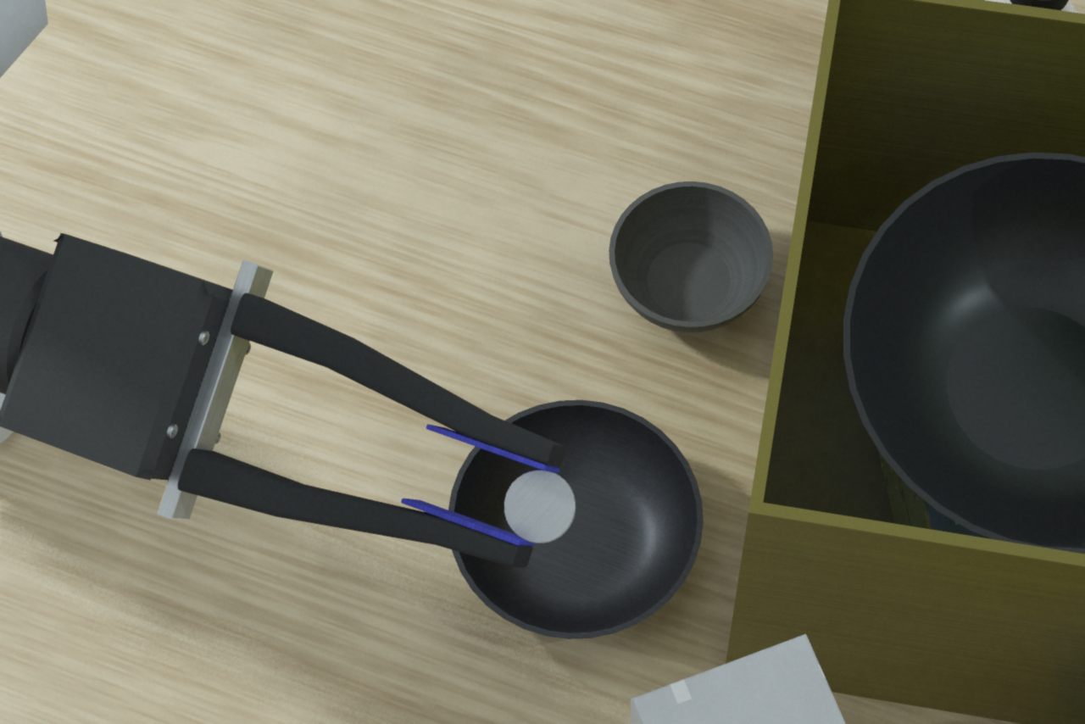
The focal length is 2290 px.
sensor-to-coin at <539, 506> distance (mm): 772
depth to the spot at pixel <820, 550> (mm): 945
the bowl at <690, 256> camera depth (mm): 1213
depth at the spot at pixel <937, 414> (mm): 1050
straight-line distance the spot at pixel <96, 126> to the spot at pixel <568, 637> (mm): 404
the spot at pixel <96, 126> depth (from camera) (mm): 1261
straight-line distance the coin at <539, 506> to the bowl at <690, 256> (mm): 460
